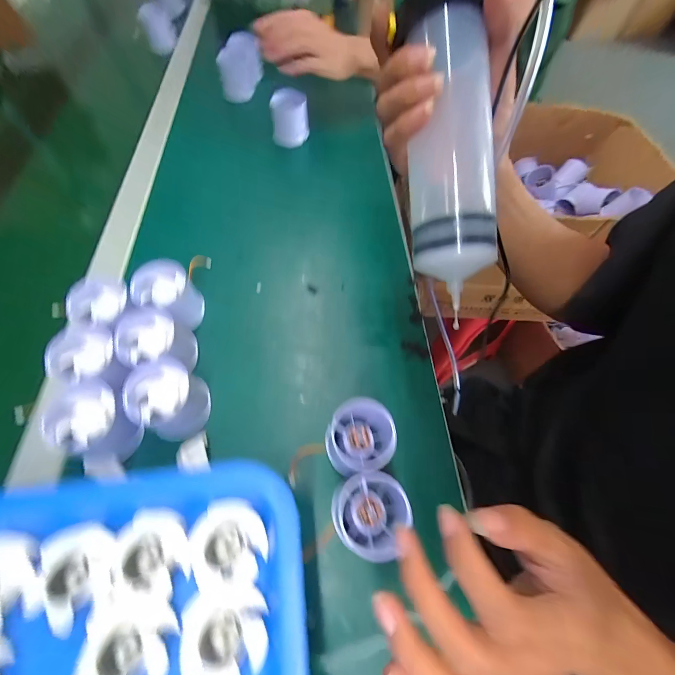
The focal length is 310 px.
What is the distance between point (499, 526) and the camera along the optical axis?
152mm

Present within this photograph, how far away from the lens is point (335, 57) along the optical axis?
1.500 feet

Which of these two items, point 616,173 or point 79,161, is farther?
point 79,161

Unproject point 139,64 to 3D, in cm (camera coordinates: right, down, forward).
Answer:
(-74.6, -103.0, 116.8)

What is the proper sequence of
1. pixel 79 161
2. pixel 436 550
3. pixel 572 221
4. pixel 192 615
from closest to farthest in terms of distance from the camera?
1. pixel 192 615
2. pixel 436 550
3. pixel 572 221
4. pixel 79 161

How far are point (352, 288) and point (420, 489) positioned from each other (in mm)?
228

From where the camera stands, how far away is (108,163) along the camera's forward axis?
84.5 centimetres

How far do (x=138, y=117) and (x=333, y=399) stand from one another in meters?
1.638

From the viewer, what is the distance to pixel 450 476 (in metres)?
0.295

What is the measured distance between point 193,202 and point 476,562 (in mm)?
690

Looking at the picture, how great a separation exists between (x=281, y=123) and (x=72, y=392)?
1.516 ft

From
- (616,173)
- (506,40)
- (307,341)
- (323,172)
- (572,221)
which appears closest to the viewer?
(506,40)

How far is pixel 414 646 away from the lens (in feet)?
0.447

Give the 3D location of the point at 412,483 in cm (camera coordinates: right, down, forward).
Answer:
(7.0, 13.7, 29.1)

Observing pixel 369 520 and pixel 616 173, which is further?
pixel 616 173

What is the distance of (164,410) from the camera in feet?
0.866

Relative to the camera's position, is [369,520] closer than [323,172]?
Yes

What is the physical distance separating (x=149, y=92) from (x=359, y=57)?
126.8cm

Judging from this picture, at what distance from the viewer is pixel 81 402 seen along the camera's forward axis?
25.8 centimetres

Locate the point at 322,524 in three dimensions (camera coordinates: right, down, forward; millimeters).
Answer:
(-13, 162, 267)

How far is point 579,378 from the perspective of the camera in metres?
0.325

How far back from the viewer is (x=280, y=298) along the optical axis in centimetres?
36.8

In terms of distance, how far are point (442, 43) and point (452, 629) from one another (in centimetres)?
32.4
